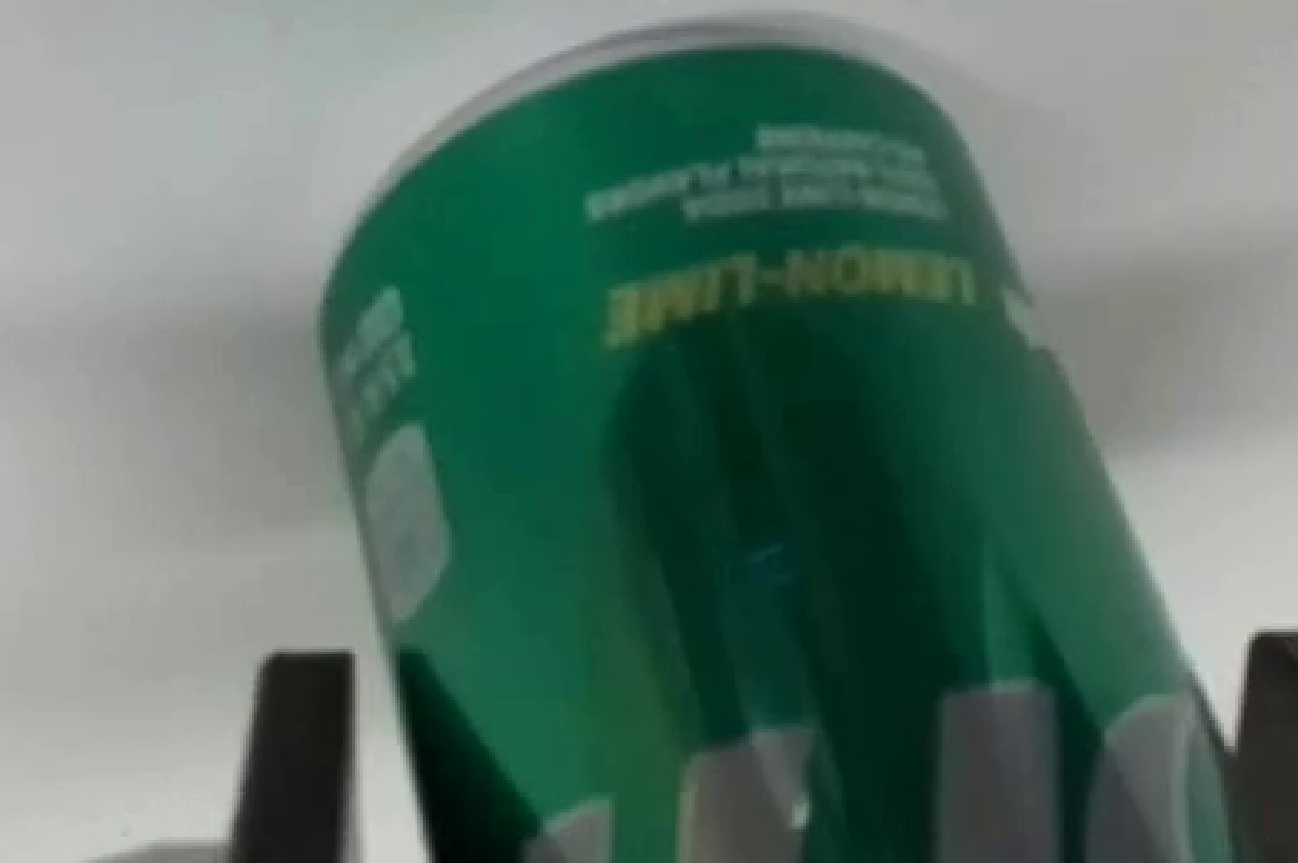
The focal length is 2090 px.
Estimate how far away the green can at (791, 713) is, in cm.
14.9
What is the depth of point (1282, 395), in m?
0.230
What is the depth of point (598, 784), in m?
0.137
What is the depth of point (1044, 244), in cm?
19.7
